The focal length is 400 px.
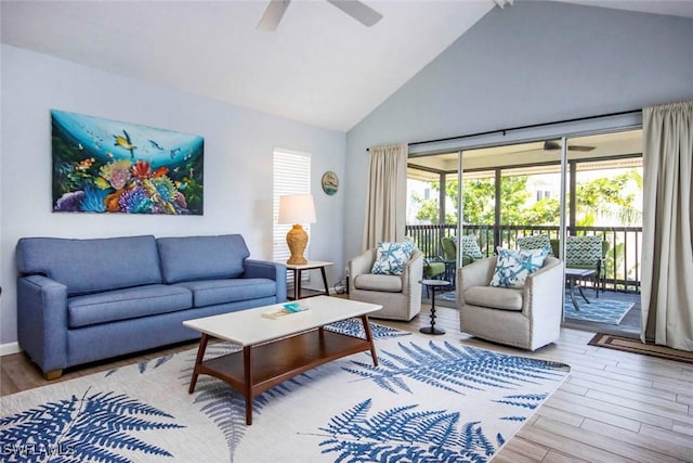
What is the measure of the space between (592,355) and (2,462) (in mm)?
3958

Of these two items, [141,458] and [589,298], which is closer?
[141,458]

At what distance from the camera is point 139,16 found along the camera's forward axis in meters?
3.39

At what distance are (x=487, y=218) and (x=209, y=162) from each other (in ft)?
11.3

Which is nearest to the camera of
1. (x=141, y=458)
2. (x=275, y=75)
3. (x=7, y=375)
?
(x=141, y=458)

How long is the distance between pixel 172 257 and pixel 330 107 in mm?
2966

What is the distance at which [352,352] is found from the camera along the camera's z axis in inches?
112

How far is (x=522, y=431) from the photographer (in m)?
2.15

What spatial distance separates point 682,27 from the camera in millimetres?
3578

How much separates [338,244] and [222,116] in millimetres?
2579

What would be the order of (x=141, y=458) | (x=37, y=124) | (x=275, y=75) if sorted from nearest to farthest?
1. (x=141, y=458)
2. (x=37, y=124)
3. (x=275, y=75)

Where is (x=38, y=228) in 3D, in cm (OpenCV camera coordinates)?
(-267, -3, 347)

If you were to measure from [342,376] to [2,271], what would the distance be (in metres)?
2.91

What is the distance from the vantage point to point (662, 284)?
3613mm

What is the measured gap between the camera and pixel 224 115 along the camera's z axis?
4855 mm

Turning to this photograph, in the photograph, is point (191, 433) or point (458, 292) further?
point (458, 292)

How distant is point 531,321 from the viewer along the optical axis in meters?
3.37

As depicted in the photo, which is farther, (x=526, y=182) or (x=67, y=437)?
(x=526, y=182)

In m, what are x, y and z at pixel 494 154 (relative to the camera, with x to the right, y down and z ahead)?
(1.81, -0.94, 4.90)

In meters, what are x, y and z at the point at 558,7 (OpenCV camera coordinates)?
(2.25, -2.38, 4.25)

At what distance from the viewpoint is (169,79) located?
4199mm

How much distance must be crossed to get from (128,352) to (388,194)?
12.3 feet

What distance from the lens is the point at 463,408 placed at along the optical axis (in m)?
2.41
